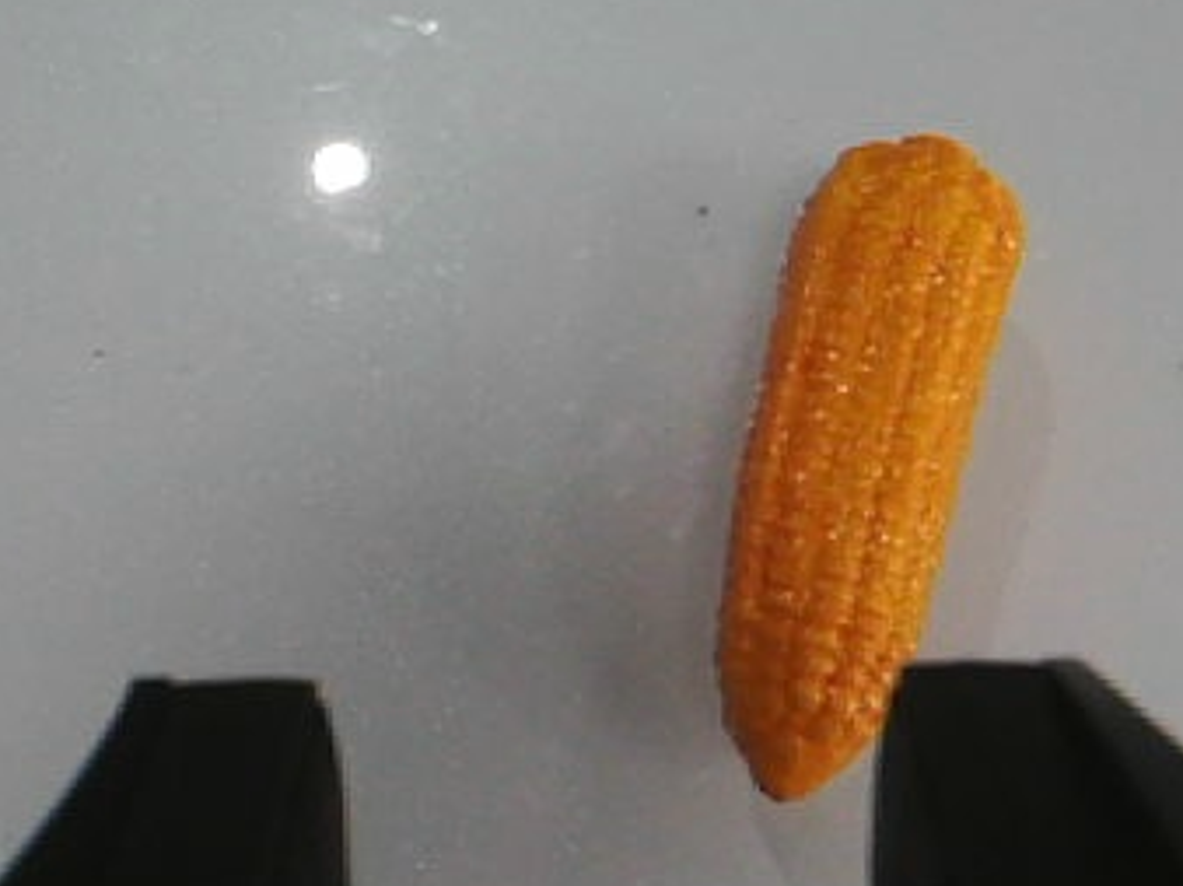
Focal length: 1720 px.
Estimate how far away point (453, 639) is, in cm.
35.6
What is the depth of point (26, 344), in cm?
38.9
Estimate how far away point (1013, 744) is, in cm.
10.0
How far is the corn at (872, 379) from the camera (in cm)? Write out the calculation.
Real size: about 13.7 cm
Edges: (764, 793), (937, 133)
Size in the image = sqrt((937 - 764)^2 + (793 - 133)^2) = 682 px
Distance = focal length * real size / size in the image = 1720 * 13.7 / 682 = 34.6 cm
